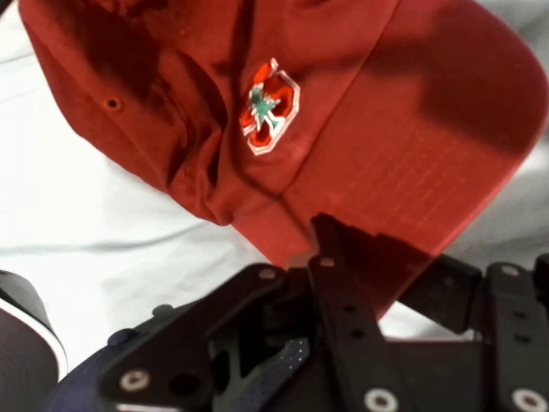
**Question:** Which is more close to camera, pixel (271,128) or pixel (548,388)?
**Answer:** Pixel (548,388).

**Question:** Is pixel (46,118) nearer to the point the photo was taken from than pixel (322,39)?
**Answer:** No.

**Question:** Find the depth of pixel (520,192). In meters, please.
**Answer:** About 0.180 m.

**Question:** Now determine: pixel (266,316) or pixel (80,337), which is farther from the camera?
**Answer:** Pixel (80,337).

